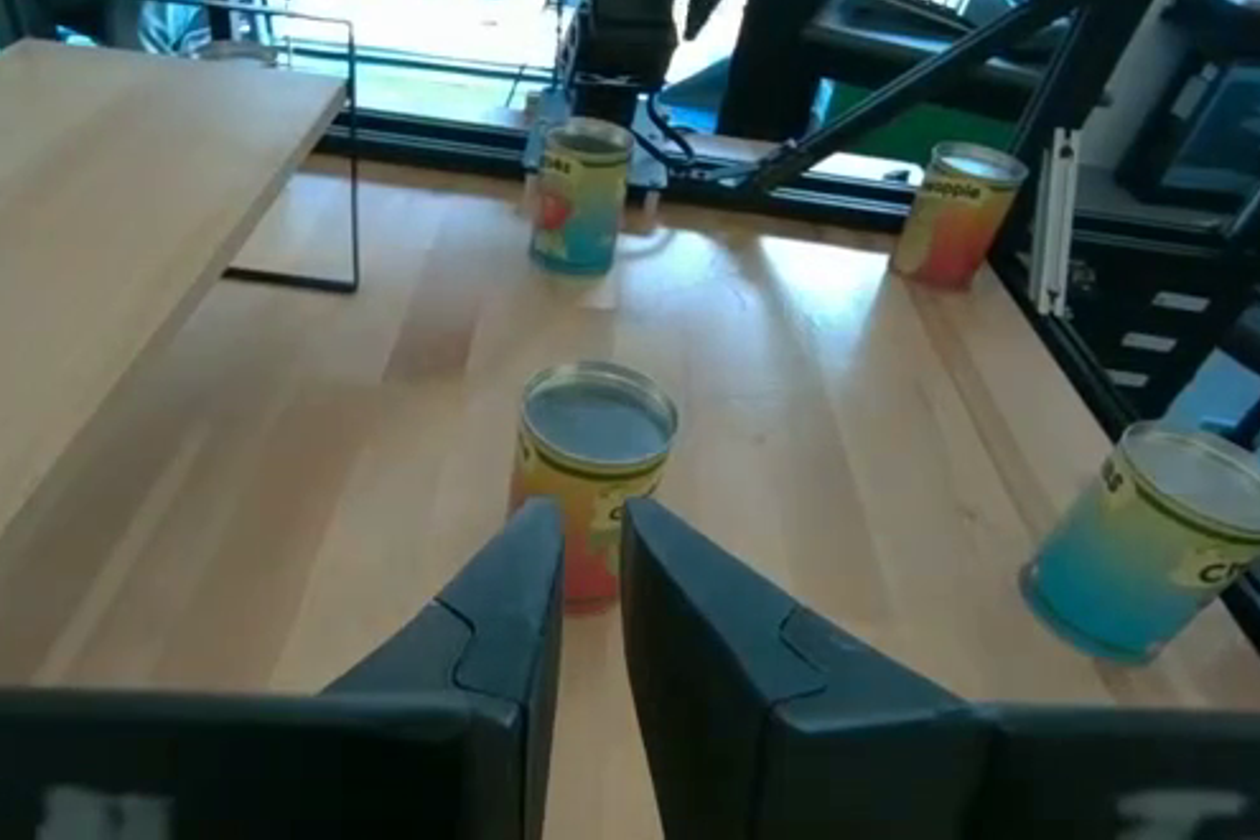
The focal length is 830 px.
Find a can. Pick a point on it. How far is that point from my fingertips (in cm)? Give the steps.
Where the fingertips would meet: at (587, 534), depth ≈ 11.0 cm
Can: at (1184, 510), depth ≈ 34.1 cm
Forward = object depth − fingertip depth = 34.1 − 11.0 = 23.1 cm
Right of the fingertips ≈ 27.1 cm
Down from the fingertips ≈ 3.1 cm
Straight-line distance = √(forward² + right² + down²) = √(23.1² + 27.1² + 3.1²) = 35.7 cm
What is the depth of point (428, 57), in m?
3.160
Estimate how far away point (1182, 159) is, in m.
3.000
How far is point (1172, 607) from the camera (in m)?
0.367
